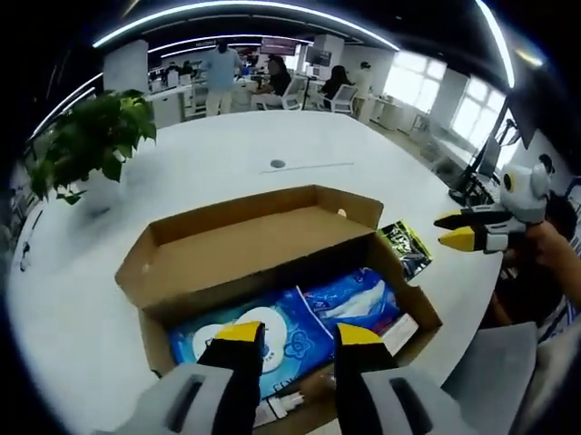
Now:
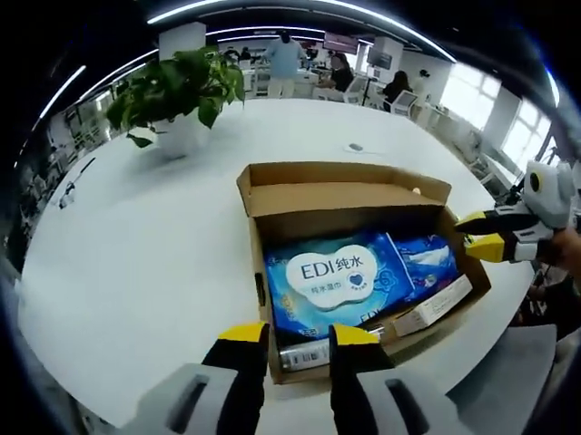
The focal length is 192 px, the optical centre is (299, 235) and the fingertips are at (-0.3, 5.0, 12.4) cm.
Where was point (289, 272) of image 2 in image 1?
[195, 347]
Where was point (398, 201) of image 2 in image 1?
[307, 249]
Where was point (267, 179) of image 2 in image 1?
[172, 235]
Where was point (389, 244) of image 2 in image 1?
[301, 301]
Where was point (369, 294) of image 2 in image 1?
[278, 364]
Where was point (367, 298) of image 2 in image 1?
[276, 368]
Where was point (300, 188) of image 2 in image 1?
[203, 241]
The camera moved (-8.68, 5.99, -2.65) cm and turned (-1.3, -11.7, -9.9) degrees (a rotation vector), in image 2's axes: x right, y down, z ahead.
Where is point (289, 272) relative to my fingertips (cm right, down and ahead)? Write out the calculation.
Same point in image 1: (195, 347)
Lens distortion: too large to triangulate
Depth by eye: about 21.1 cm
Right of the camera = (x - centre x) * depth / focal length = (289 - 299) * 21.1 / 192 = -1.1 cm
Down from the camera = (y - centre y) * depth / focal length = (272 - 235) * 21.1 / 192 = 4.1 cm
Offset = (right, down, depth) - fingertips = (-1.1, 4.1, 21.1) - (-0.3, 5.0, 12.4) = (-0.8, -0.9, 8.7) cm
Between the fingers? no
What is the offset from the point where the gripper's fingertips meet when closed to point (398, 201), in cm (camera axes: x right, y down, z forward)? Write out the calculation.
Same point in image 1: (307, 249)
Lens distortion: too large to triangulate
Depth by eye: about 23.8 cm
Right of the camera: about 13.7 cm
Down from the camera: about -4.8 cm
Offset = (right, down, depth) - fingertips = (13.7, -4.8, 23.8) - (-0.3, 5.0, 12.4) = (14.0, -9.8, 11.4) cm
Between the fingers? no
